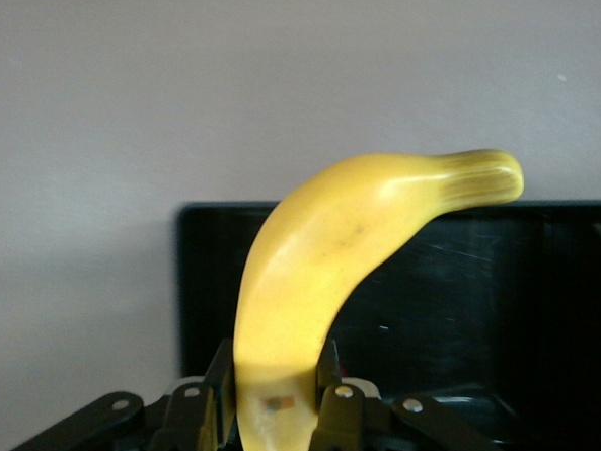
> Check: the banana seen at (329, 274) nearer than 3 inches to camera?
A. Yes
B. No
B. No
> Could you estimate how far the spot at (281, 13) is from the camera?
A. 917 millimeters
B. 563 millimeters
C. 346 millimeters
C. 346 millimeters
